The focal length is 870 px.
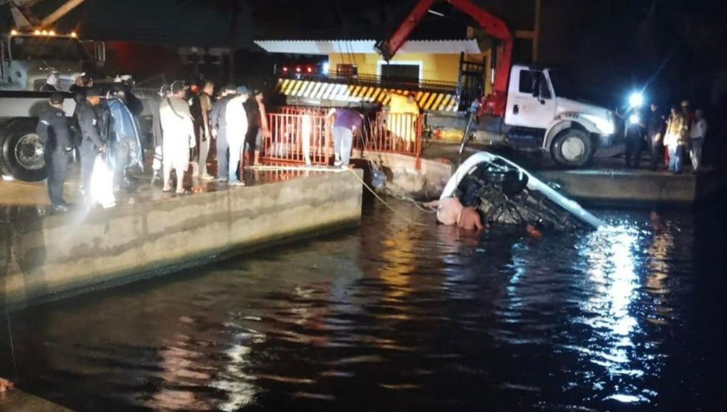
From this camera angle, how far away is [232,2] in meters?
44.0

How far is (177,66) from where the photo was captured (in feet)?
136

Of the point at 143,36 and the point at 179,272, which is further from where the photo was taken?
the point at 143,36

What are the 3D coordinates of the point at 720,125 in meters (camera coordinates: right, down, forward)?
(9.42, -2.12, 22.92)

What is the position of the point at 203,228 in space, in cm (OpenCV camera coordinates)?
(-240, 34, 1303)

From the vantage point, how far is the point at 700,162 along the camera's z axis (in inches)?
788

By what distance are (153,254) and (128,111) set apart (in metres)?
2.29

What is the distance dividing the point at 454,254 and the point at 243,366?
6.31m

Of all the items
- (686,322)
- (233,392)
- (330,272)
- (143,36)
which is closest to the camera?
(233,392)

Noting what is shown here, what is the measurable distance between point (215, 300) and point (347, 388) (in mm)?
3513

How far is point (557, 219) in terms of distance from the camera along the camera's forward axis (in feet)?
54.7

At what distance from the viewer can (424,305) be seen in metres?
11.3

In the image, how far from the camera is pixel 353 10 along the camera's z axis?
42.3 m

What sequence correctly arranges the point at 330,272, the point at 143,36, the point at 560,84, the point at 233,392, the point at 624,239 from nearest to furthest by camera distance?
the point at 233,392 → the point at 330,272 → the point at 624,239 → the point at 560,84 → the point at 143,36

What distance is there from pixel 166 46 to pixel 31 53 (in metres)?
23.7

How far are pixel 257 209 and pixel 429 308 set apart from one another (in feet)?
13.3

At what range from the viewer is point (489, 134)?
2214 centimetres

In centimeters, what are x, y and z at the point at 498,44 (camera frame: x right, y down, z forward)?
(380, -453, 2431)

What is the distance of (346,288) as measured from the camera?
12.1 meters

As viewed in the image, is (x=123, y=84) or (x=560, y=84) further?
(x=560, y=84)

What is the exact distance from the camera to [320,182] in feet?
50.8

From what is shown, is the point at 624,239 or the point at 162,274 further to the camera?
the point at 624,239

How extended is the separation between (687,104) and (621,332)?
37.2 feet
